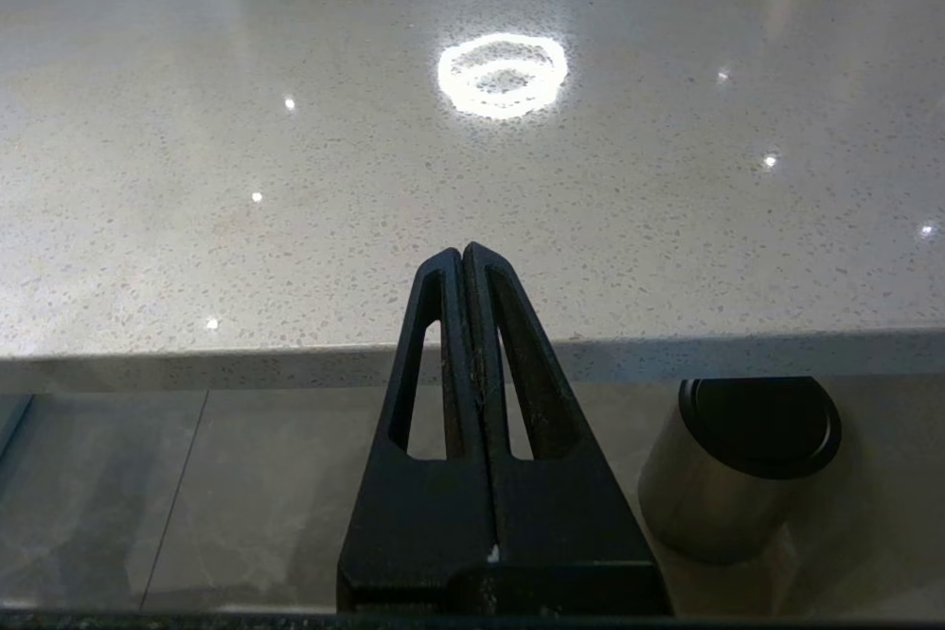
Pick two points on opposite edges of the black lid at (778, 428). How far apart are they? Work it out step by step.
Actual size ≈ 19.5 cm
Endpoints: (688, 430), (839, 427)
Size in the image = √((839 − 688)² + (430 − 427)²) = 151 px
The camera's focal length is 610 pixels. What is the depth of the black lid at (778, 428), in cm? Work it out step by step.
Distance = focal length × actual size ÷ size in the image = 610 × 19.5 ÷ 151 = 78.8 cm
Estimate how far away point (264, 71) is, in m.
0.520
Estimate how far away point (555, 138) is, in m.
0.409
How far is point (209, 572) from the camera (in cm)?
104.6
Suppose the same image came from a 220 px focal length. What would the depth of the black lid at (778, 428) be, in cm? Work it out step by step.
Distance = focal length × actual size ÷ size in the image = 220 × 19.5 ÷ 151 = 28.4 cm
